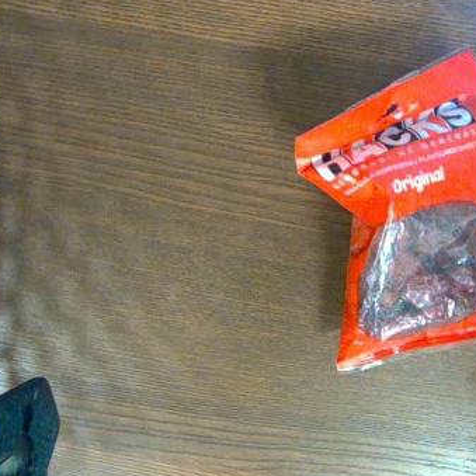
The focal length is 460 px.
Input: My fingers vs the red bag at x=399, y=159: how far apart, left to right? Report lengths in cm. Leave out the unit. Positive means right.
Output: +5.7
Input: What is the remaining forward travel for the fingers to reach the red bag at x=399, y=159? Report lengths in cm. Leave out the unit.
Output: 14.7
